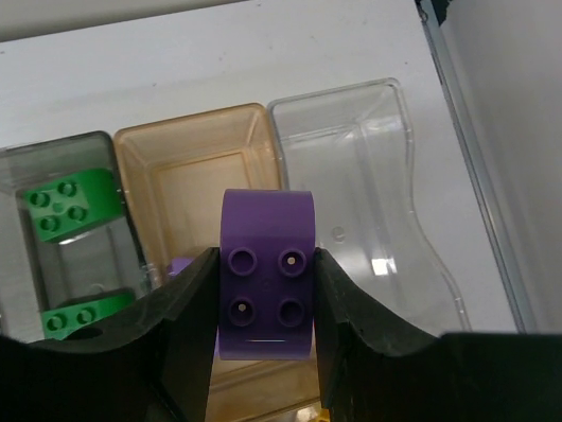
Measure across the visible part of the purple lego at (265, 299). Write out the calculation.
True size ≈ 5.8 cm
Edges: (263, 360), (269, 191)
Size in the image = √((269 - 263)² + (360 - 191)²) = 169 px
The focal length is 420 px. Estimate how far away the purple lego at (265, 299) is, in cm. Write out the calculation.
Distance = focal length × true size / size in the image = 420 × 5.8 / 169 = 14.4 cm
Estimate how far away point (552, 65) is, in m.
0.27
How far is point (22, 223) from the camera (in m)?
0.26
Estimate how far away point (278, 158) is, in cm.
22.2
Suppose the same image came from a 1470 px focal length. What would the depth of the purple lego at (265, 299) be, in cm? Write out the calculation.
Distance = focal length × true size / size in the image = 1470 × 5.8 / 169 = 50.4 cm
